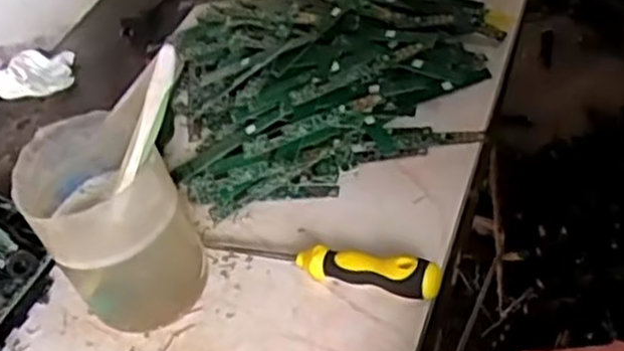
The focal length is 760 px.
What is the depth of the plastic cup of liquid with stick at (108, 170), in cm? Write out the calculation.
Opposite edges: (165, 44), (165, 325)
Actual span ≈ 15.3 cm
Apparent span = 325 - 44 = 281 px
Distance from the camera = focal length · actual span / apparent span = 760 · 15.3 / 281 = 41.4 cm
